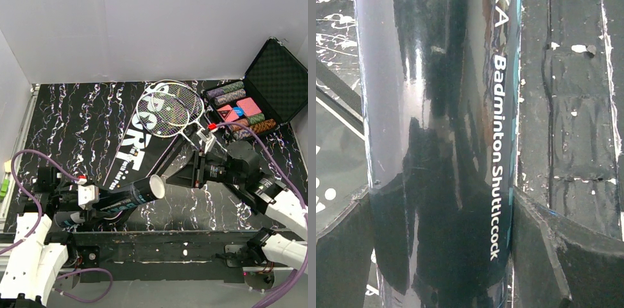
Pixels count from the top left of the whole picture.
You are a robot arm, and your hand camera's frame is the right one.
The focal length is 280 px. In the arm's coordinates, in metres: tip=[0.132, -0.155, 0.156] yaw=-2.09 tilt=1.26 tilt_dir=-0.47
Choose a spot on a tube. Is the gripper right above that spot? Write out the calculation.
Tube: at (436, 128)
Where the gripper would land: (442, 189)
Offset right in the picture: about 0.008 m (measured parallel to the ground, though from here the point appears left of the landing spot)
Offset up in the picture: about 0.004 m
Picture right, in the arm's axes = (cos(yaw), sin(yaw)) = (cos(-2.09), sin(-2.09)) = (-0.496, -0.868)
Picture up, in the arm's axes = (-sin(yaw), cos(yaw)) = (0.868, -0.496)
Move = offset right * picture right + offset up * picture up = 0.008 * (-0.496, -0.868) + 0.004 * (0.868, -0.496) = (0.000, -0.009) m
Target = tip + move = (0.132, -0.155) + (0.000, -0.009) = (0.132, -0.164) m
Length of the move = sqrt(0.000^2 + (-0.009)^2) = 0.009 m
Lined up (within 0.02 m)? 0.009 < 0.02, so yes
